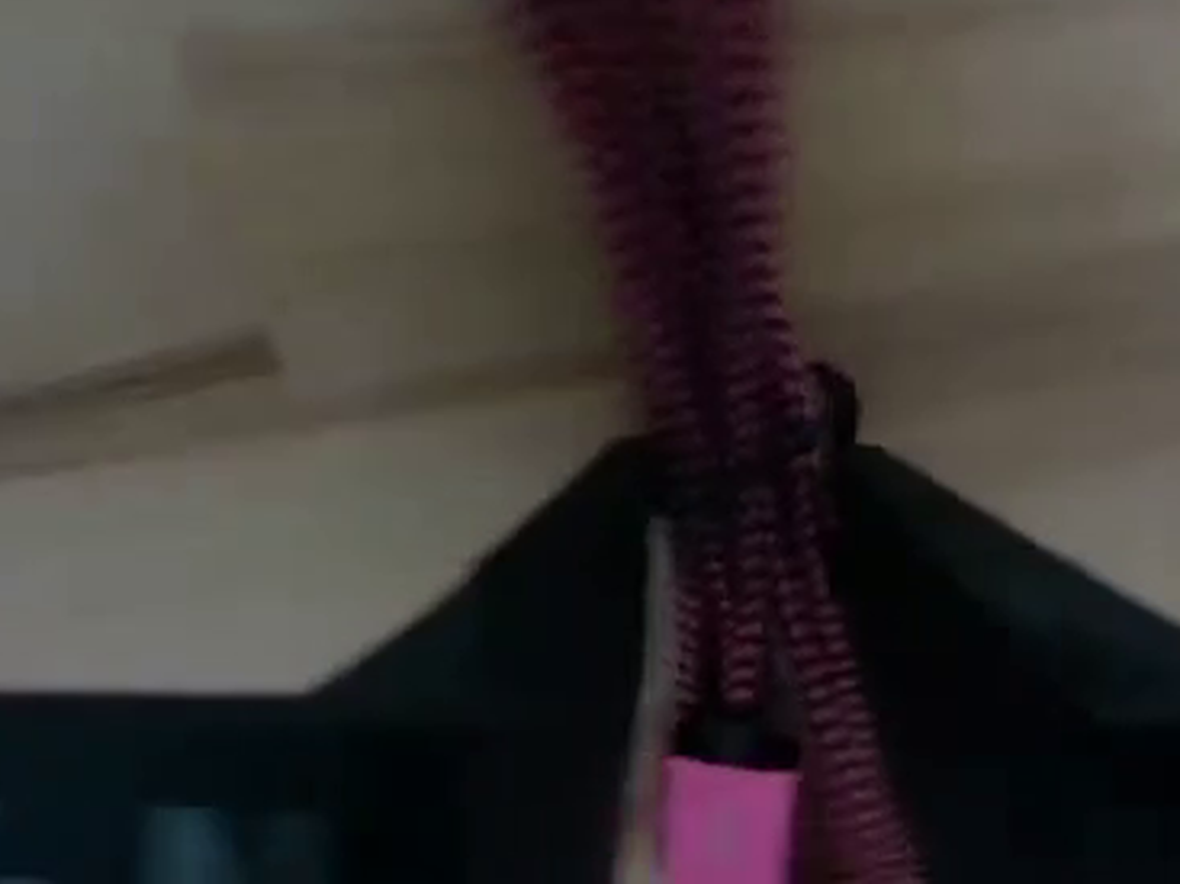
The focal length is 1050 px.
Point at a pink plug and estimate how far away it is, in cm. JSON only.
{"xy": [715, 814], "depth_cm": 10.3}
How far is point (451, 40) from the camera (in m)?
0.086
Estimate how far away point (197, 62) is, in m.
0.085
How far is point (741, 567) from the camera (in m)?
0.097
